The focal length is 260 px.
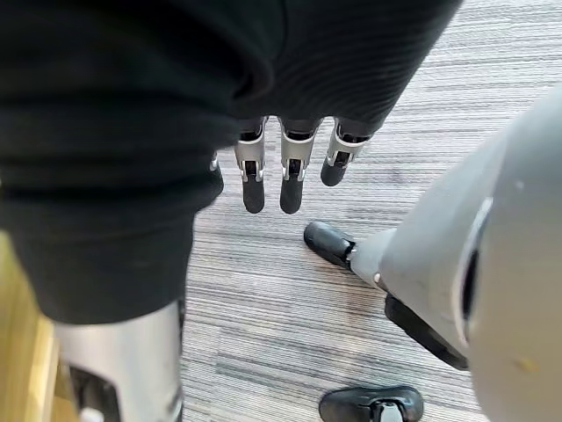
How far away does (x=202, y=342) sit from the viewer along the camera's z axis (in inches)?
24.55

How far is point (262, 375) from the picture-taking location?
0.571m

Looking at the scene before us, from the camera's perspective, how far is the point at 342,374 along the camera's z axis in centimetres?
52.5

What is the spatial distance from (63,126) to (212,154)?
26 millimetres

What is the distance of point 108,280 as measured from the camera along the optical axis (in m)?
0.050

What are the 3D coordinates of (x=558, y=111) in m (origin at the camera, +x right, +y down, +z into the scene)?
(0.081, -0.032, 0.074)

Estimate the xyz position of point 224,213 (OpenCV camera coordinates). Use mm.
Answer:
(-120, -22, 649)

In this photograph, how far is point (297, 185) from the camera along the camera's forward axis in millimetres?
163

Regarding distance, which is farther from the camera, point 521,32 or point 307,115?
point 521,32

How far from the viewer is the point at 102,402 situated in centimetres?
5.4

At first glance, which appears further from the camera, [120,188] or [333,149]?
[333,149]

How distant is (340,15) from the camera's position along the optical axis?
1.79 inches

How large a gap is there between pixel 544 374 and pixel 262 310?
547 mm

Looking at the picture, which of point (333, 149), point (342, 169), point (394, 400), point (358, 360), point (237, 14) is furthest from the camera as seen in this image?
point (358, 360)

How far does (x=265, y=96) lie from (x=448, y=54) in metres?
0.679

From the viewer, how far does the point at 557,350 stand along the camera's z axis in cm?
7.2

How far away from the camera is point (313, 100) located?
66mm

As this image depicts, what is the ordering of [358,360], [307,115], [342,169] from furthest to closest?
[358,360], [342,169], [307,115]

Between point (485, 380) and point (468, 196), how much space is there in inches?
2.70

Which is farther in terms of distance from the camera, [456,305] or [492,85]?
[492,85]

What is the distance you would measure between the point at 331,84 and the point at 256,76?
0.062 ft

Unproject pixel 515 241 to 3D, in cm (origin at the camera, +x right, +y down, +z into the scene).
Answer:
(7.5, 0.6, 8.2)

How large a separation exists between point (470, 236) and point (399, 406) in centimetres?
50.3
